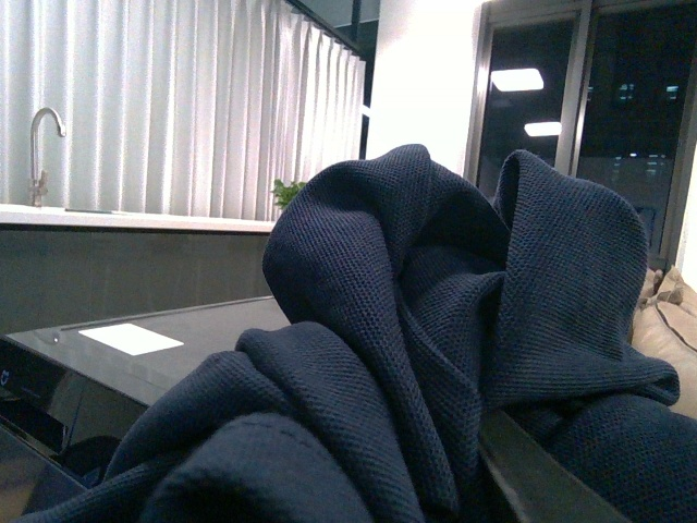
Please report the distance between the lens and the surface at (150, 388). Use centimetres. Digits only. 42.4
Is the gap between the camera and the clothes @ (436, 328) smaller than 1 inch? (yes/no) No.
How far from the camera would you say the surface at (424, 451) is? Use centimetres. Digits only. 6.5
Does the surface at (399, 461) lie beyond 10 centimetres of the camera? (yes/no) No.
